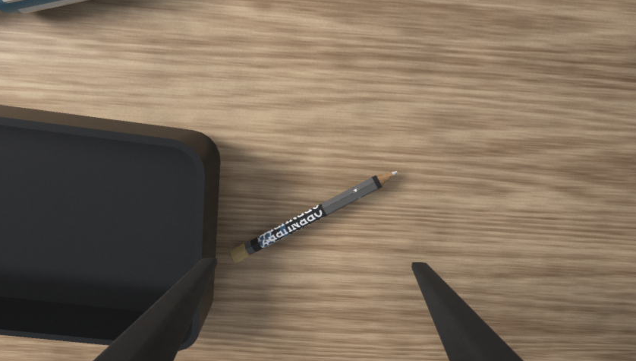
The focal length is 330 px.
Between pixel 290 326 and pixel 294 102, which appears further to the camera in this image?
pixel 290 326

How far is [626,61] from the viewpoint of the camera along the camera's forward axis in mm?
187

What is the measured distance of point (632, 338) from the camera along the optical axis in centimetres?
24.3

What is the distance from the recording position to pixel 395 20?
7.06 inches

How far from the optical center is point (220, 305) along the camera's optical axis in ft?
0.76

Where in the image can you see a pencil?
[310,216]

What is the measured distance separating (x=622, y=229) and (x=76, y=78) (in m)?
0.34

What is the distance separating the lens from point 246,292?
22.7cm

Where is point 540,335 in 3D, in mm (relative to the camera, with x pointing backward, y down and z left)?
(-241, 112, -161)

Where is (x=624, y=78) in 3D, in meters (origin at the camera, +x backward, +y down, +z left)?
(-0.190, -0.058, -0.174)

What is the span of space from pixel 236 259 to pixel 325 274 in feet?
0.20

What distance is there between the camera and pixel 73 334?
0.20 metres

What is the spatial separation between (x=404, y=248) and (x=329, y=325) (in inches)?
3.06

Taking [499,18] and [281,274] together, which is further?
[281,274]

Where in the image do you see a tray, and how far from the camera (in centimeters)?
[98, 222], 20.8 centimeters

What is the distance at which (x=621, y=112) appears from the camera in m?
0.20

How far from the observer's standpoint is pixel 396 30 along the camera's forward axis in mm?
181

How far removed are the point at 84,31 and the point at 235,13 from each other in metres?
0.08

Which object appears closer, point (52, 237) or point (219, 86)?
point (219, 86)
